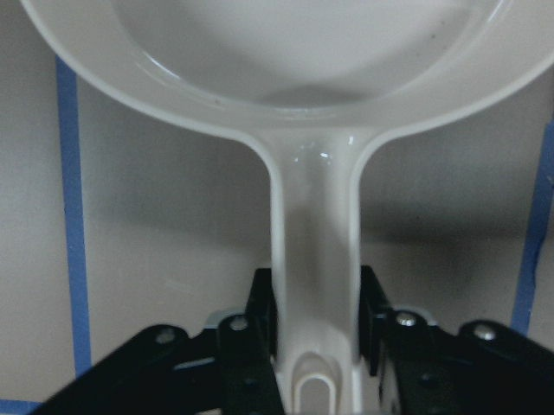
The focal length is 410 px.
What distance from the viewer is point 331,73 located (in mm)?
180

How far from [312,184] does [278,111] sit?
2.05 inches

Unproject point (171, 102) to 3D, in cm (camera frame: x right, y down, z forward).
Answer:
(-4.3, -4.0, 15.7)

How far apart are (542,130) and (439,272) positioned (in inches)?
3.35

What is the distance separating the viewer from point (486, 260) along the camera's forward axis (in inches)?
8.11

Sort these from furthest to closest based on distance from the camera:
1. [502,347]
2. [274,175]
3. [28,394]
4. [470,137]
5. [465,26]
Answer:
[28,394]
[470,137]
[465,26]
[274,175]
[502,347]

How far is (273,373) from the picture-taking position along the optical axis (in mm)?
88

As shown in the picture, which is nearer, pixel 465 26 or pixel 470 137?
pixel 465 26

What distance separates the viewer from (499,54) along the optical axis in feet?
0.53

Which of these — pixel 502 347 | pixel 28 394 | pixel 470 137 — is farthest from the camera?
pixel 28 394

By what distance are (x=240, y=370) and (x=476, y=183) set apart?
0.16m

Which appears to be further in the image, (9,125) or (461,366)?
(9,125)

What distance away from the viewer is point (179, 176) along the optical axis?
0.20 metres

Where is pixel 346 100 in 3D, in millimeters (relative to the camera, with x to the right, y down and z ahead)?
(28, -47, 182)

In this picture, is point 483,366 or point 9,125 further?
point 9,125

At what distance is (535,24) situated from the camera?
0.16 metres

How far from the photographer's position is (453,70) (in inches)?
6.85

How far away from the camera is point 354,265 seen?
0.456 feet

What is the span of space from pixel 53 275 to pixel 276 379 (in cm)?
17.3

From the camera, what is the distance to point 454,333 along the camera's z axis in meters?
0.21

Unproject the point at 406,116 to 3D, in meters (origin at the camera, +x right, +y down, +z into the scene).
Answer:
(0.047, -0.034, 0.156)

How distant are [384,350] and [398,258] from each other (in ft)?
0.36

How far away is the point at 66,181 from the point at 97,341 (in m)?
0.09
